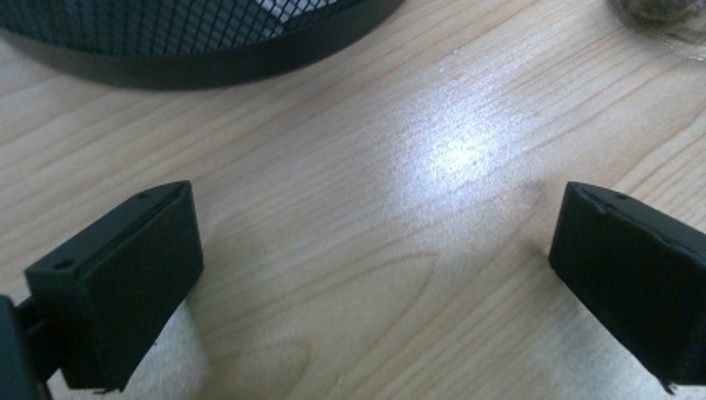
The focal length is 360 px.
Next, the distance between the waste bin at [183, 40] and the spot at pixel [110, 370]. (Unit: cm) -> It's about 9.3 centimetres.
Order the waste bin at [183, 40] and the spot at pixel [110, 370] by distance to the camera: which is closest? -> The spot at pixel [110, 370], by the look of it.
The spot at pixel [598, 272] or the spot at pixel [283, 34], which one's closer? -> The closer one is the spot at pixel [598, 272].
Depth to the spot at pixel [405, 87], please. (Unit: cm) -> 13.2 centimetres from the camera.
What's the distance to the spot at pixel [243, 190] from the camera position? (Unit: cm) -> Estimated at 11.6 centimetres.
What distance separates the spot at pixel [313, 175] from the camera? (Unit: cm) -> Maybe 11.8 centimetres.
